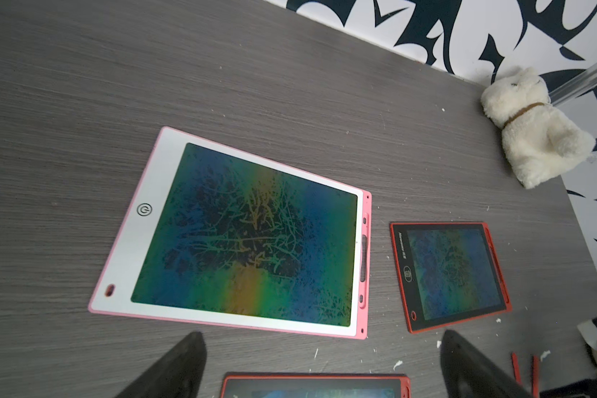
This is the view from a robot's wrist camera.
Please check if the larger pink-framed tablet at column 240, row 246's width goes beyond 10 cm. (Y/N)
Y
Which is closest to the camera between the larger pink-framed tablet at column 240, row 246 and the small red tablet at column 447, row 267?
the larger pink-framed tablet
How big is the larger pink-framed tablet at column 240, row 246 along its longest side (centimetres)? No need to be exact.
29 cm
